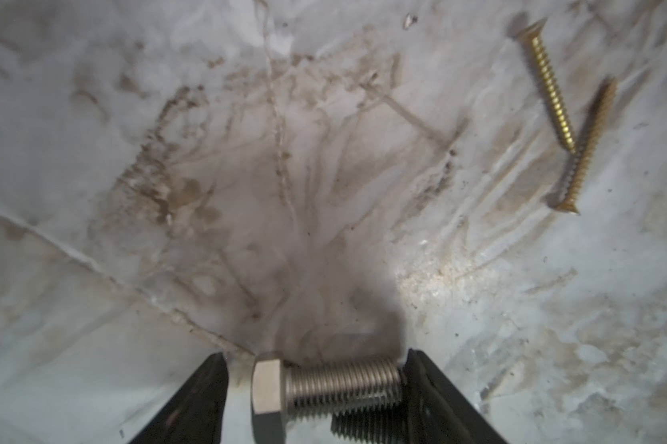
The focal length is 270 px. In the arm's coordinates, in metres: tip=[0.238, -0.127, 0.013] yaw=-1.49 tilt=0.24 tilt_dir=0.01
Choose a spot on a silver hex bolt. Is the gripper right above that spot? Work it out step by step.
Silver hex bolt: pixel (325, 383)
Going straight down, the gripper lands at: (316, 372)
Offset right in the picture ~ 0.003 m
Offset up in the picture ~ -0.001 m
Picture right, in the arm's axes = (cos(yaw), sin(yaw)) = (cos(-1.49), sin(-1.49)) = (0.081, -0.997)
Picture up, in the arm's axes = (-sin(yaw), cos(yaw)) = (0.997, 0.081)
Move = offset right * picture right + offset up * picture up = 0.003 * (0.081, -0.997) + (-0.001) * (0.997, 0.081) = (-0.001, -0.003) m
Target = tip + move = (0.238, -0.127) + (-0.001, -0.003) = (0.237, -0.130) m
Length of the move = sqrt((-0.001)**2 + (-0.003)**2) = 0.003 m
Lined up (within 0.02 m)? 0.003 < 0.02, so yes
